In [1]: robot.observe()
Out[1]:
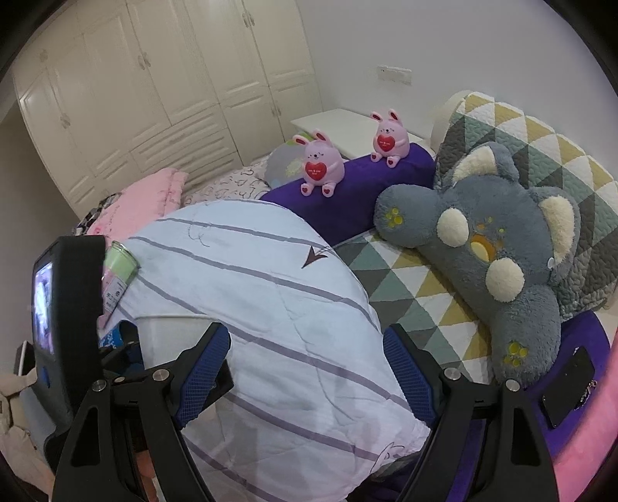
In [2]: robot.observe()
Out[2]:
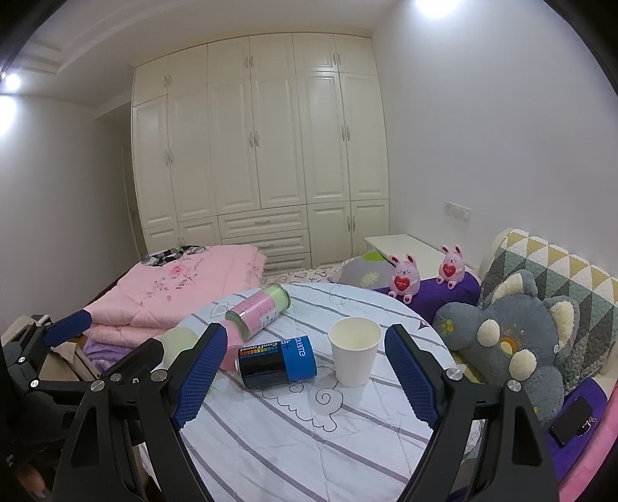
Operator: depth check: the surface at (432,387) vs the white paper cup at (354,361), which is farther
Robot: The white paper cup at (354,361)
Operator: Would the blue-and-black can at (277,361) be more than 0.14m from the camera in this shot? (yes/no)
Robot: Yes
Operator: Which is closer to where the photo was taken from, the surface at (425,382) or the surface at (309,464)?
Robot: The surface at (425,382)
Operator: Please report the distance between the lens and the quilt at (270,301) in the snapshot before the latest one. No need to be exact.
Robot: 0.24m
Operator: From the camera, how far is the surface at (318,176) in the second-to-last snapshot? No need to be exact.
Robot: 0.56m
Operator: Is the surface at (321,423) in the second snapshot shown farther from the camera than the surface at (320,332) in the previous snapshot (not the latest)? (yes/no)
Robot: Yes
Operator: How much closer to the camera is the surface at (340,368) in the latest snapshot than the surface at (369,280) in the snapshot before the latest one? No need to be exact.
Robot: 0.31m
